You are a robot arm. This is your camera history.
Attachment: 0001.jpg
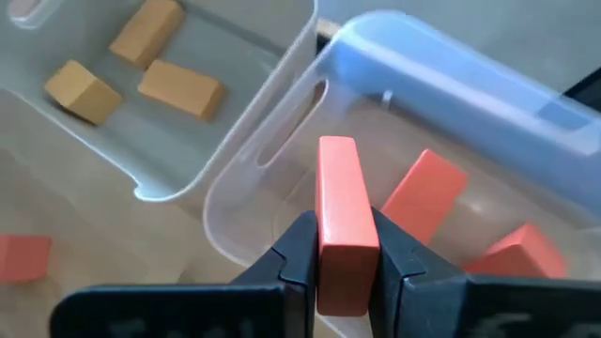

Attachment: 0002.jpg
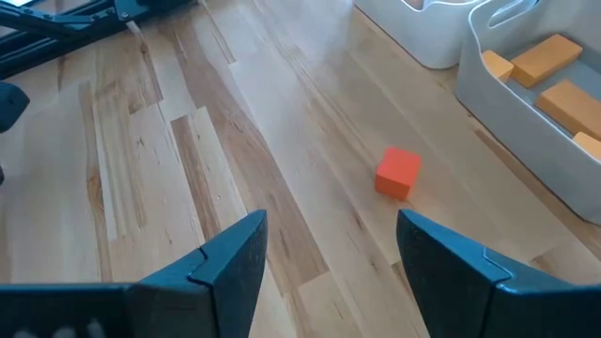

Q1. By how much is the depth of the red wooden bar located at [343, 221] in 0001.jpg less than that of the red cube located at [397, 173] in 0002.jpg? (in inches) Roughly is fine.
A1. 6in

